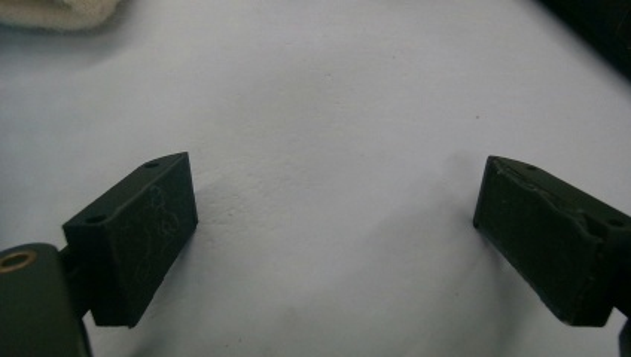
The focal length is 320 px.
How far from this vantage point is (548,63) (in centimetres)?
13.2

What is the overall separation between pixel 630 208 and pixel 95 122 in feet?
0.601

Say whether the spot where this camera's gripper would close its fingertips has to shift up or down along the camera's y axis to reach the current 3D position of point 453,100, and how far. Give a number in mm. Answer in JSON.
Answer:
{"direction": "up", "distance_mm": 25}

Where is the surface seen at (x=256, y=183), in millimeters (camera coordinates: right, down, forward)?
(-19, 2, 105)

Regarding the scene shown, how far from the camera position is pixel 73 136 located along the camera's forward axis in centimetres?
11.0

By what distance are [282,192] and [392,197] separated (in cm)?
3.5

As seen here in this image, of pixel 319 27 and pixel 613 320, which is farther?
pixel 319 27

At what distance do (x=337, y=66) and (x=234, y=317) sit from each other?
0.096 m

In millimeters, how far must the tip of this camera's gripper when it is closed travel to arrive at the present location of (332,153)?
5

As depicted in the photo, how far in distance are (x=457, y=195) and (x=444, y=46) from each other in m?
0.067

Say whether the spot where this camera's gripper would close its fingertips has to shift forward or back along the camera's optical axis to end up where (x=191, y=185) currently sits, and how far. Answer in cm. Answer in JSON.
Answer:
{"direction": "back", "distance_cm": 1.9}

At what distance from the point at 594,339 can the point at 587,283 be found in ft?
0.145

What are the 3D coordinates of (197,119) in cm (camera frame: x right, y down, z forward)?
(-4.2, -2.1, 11.4)

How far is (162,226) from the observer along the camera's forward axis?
75 millimetres

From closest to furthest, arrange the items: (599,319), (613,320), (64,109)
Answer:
(599,319)
(613,320)
(64,109)

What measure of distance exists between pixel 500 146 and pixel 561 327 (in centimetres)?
5.9

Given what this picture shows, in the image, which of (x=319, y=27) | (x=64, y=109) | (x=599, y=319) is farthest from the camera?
(x=319, y=27)

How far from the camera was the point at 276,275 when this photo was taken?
93 millimetres

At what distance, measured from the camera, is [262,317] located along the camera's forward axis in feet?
0.288

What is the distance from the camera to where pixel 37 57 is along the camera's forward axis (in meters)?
0.124

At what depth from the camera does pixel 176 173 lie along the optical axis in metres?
0.081

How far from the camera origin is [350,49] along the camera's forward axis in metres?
0.131

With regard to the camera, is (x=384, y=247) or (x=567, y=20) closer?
(x=384, y=247)

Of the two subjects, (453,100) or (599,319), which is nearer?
(599,319)

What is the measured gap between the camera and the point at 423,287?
0.304ft

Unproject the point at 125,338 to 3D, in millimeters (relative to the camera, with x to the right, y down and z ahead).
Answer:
(-50, 42, 85)

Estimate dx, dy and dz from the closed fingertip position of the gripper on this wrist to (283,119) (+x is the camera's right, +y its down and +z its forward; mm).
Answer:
(-16, -16, 8)
